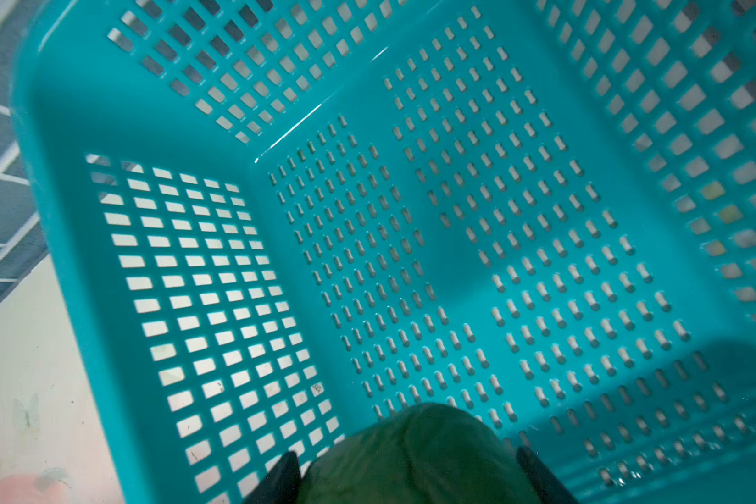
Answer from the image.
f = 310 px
**Am I, at my fingertips, closer than 0.45 in to the dark green fruit at (x=412, y=476)?
a. No
b. Yes**
a

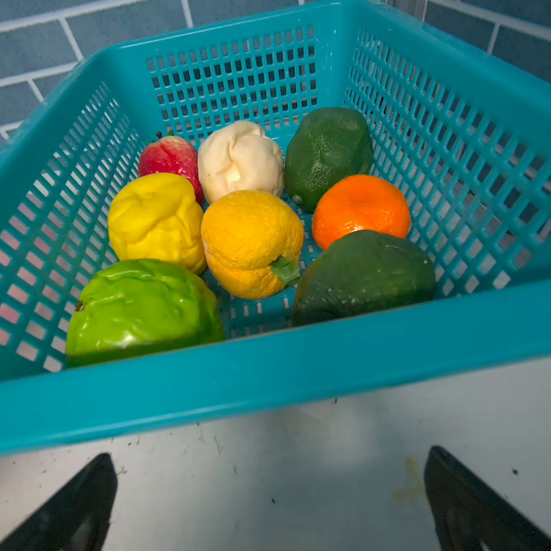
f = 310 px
**Am I, at my fingertips, closer than 3 in to the fruit at (x=246, y=228)?
a. Yes
b. No**
b

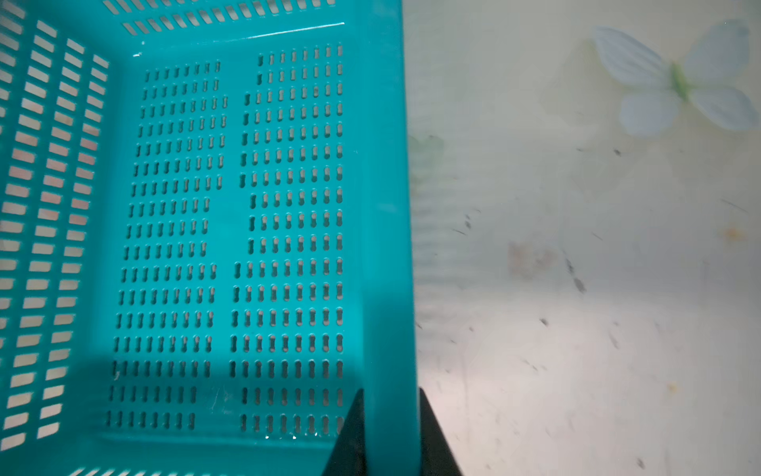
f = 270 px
**Am I, at my fingertips, closer than 2 in to the teal basket at (x=387, y=164)?
a. Yes
b. No**
b

